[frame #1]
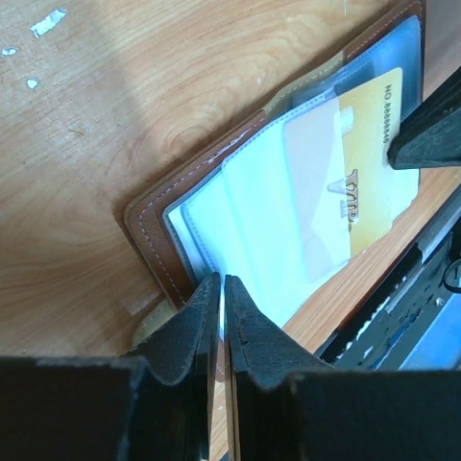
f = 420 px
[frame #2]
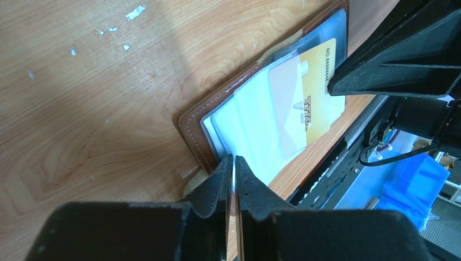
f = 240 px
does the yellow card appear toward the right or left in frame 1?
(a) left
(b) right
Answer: b
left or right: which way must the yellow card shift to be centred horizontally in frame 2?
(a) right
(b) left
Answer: b
